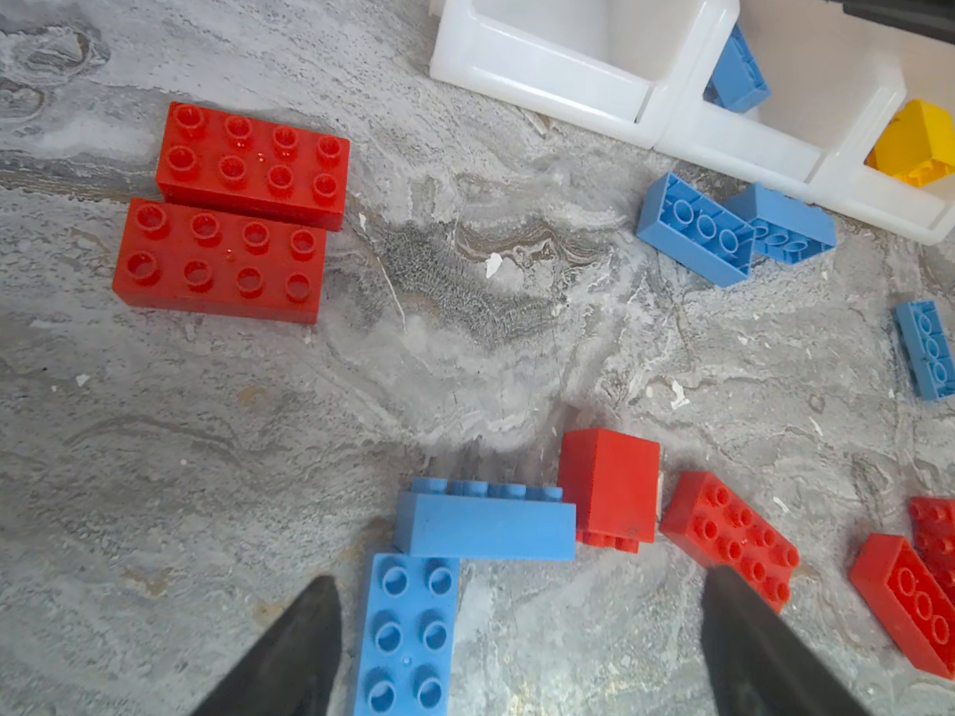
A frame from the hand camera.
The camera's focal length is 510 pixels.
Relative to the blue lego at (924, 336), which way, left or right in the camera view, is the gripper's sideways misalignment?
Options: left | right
left

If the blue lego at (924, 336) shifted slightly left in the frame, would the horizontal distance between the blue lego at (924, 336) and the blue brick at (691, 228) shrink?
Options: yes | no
yes

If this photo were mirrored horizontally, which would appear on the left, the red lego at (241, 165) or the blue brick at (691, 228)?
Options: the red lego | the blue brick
the blue brick

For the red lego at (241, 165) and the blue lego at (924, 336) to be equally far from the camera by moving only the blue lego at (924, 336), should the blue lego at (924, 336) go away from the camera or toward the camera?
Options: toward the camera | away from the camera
toward the camera

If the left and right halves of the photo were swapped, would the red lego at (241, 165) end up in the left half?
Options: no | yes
no

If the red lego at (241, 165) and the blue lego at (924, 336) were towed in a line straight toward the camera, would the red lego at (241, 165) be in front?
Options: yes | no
yes

